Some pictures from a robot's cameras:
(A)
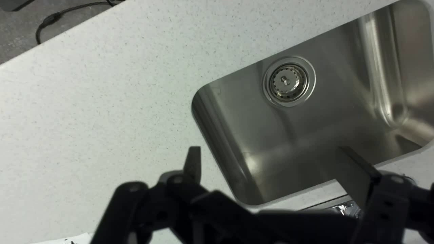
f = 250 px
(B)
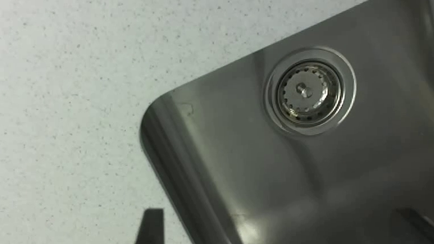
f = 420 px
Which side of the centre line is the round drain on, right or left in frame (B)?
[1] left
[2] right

2

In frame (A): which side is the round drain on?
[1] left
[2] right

2

